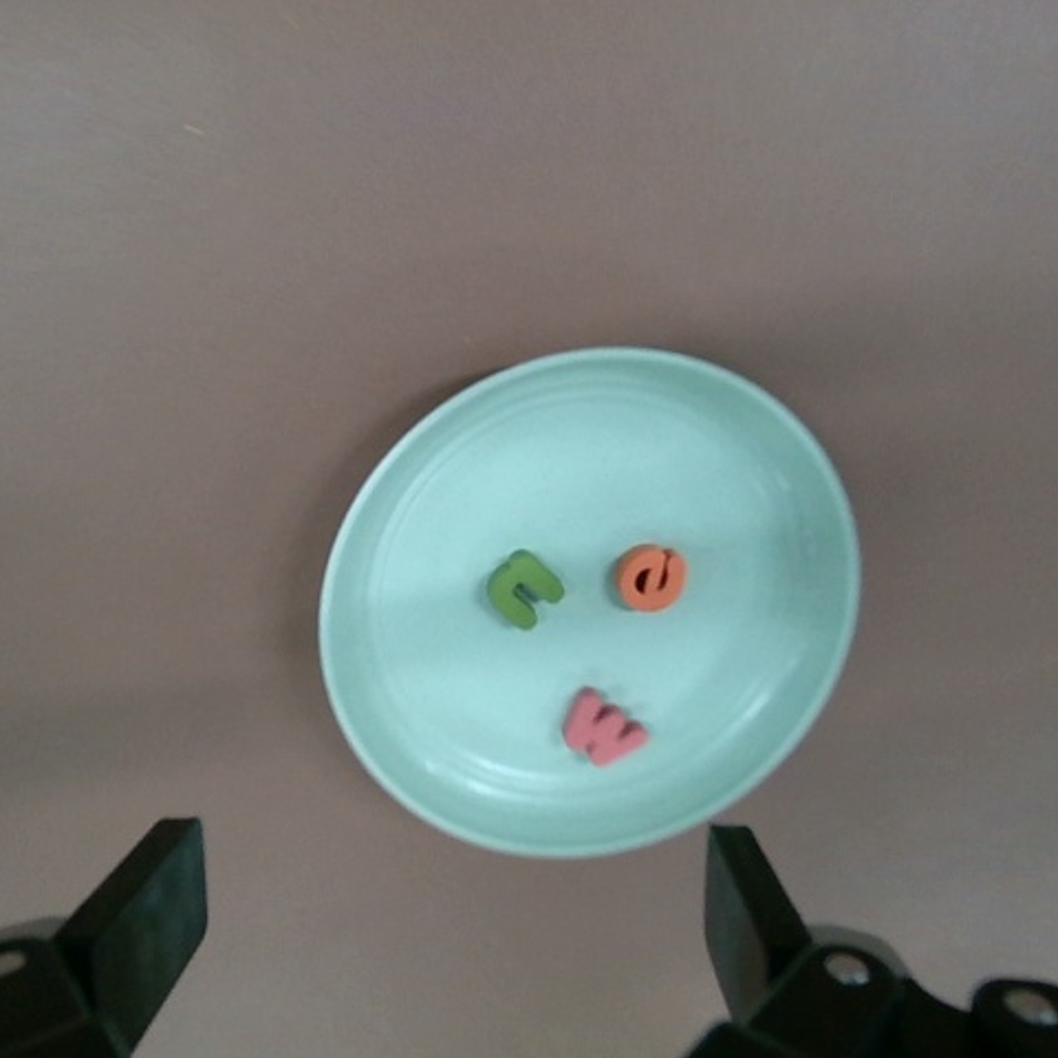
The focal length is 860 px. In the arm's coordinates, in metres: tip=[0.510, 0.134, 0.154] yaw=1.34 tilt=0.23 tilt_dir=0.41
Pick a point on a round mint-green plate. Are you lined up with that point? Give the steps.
Round mint-green plate: pixel (580, 457)
Where the gripper would land: (423, 570)
Error right in the picture ≈ 0.059 m
Error up in the picture ≈ 0.039 m
Picture right, in the arm's axes = (cos(yaw), sin(yaw)) = (cos(1.34), sin(1.34)) = (0.229, 0.973)
Picture up, in the arm's axes = (-sin(yaw), cos(yaw)) = (-0.973, 0.229)
Move = error right × picture right + error up × picture up = 0.059 × (0.229, 0.973) + 0.039 × (-0.973, 0.229) = (-0.024, 0.066) m
New position = tip + move = (0.510, 0.134) + (-0.024, 0.066) = (0.486, 0.200) m
Distance to move = √((-0.024)² + 0.066²) = 0.070 m
Lined up (within 0.02 m)? 0.070 ≥ 0.02, so no
